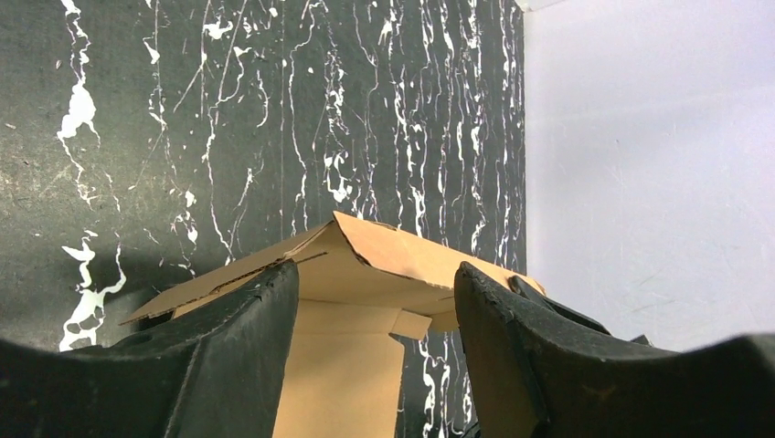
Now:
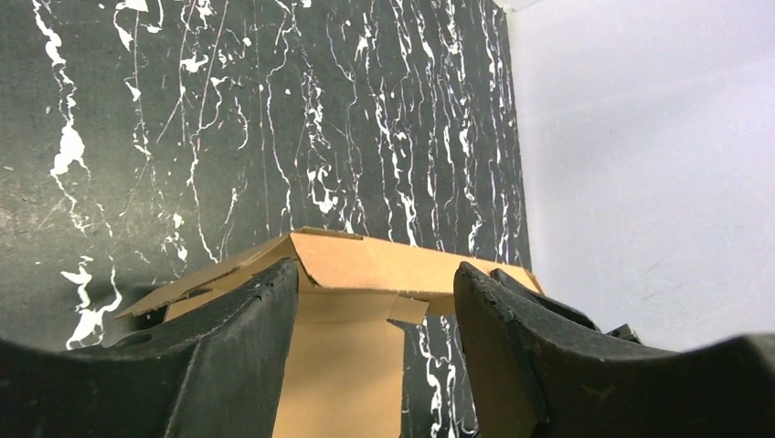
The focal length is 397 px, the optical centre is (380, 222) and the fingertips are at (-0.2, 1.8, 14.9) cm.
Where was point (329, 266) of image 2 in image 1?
[374, 250]
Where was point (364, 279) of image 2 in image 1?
[404, 267]
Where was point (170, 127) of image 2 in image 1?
[188, 96]
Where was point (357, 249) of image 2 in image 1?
[393, 239]
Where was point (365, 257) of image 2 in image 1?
[401, 248]
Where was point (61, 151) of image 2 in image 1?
[70, 111]
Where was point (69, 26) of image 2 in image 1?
out of view
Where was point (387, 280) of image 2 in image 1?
[422, 272]
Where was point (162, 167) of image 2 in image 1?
[177, 139]
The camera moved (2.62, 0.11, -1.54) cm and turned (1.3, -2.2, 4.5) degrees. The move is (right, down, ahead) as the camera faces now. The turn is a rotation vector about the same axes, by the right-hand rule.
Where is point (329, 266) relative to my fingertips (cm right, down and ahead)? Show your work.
In image 1: (374, 250)
Lens distortion: small
Corrected for the turn = (374, 250) rotated by (-1.3, 2.2, -4.5) degrees = (392, 259)
Disparity in x = 392 - 329 = 63 px
Pixels from centre = 392 - 380 = 12 px
Depth = (focal length * move right - pixels from centre * move ahead) / disparity = (397 * 2.62 - 12 * (-1.54)) / 63 = (1040.14 - (-18.48)) / 63 = 1058.62 / 63 = 16.8 cm
Right of the camera = (x - centre x) * depth / focal length = (329 - 380) * 16.8 / 397 = -2.2 cm
Down from the camera = (y - centre y) * depth / focal length = (266 - 222) * 16.8 / 397 = 1.9 cm
From the fingertips = (right, down, depth) - fingertips = (-2.2, 1.9, 16.8) - (-0.2, 1.8, 14.9) = (-2.0, 0.1, 1.9) cm
Is that point where the fingertips would close? maybe
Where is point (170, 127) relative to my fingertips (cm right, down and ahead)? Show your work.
In image 1: (188, 96)
Lens distortion: small
Corrected for the turn = (188, 96) rotated by (-1.3, 2.2, -4.5) degrees = (199, 122)
Disparity in x = 199 - 170 = 29 px
Pixels from centre = 199 - 380 = -181 px
Depth = (focal length * move right - pixels from centre * move ahead) / disparity = (397 * 2.62 - (-181) * (-1.54)) / 29 = (1040.14 - 278.74) / 29 = 761.4 / 29 = 26.3 cm
Right of the camera: about -14.1 cm
Down from the camera: about -6.4 cm
From the fingertips = (right, down, depth) - fingertips = (-14.1, -6.4, 26.3) - (-0.2, 1.8, 14.9) = (-13.9, -8.2, 11.4) cm
Is that point where the fingertips would close? no
